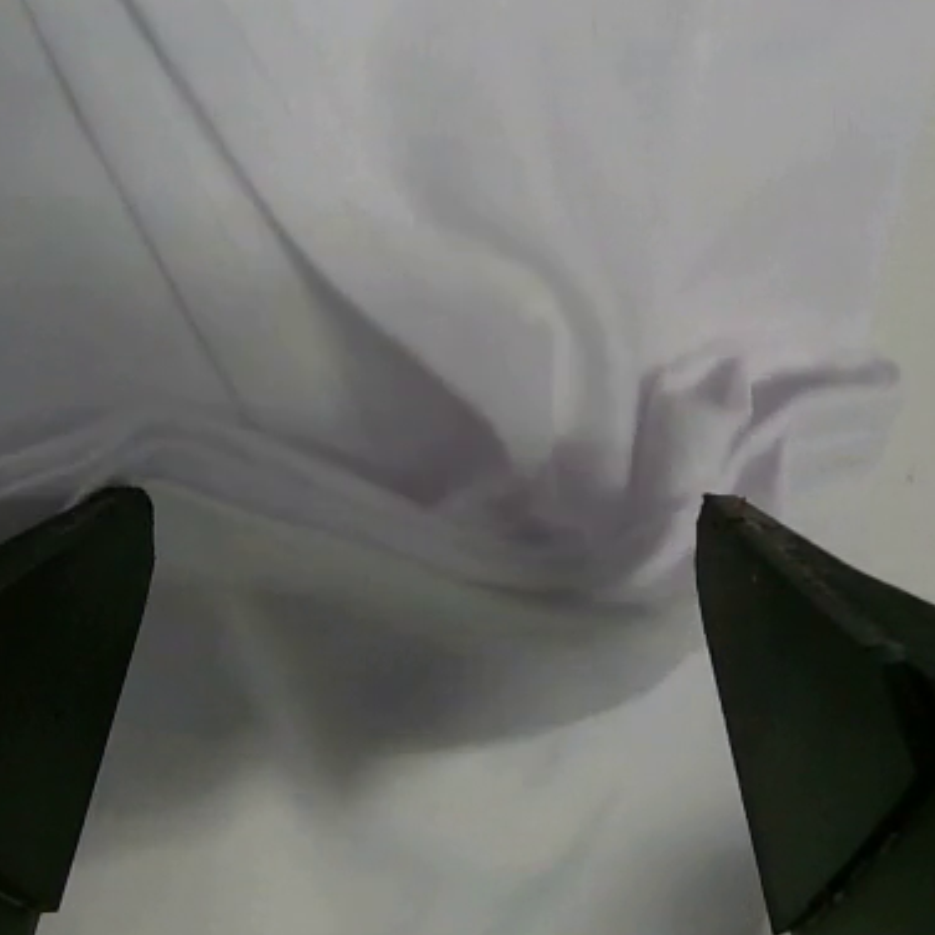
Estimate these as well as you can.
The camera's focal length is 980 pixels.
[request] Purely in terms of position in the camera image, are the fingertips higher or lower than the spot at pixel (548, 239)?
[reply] lower
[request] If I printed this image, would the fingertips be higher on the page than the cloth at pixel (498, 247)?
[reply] no
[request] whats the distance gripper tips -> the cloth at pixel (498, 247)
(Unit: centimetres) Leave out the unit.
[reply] 5.6
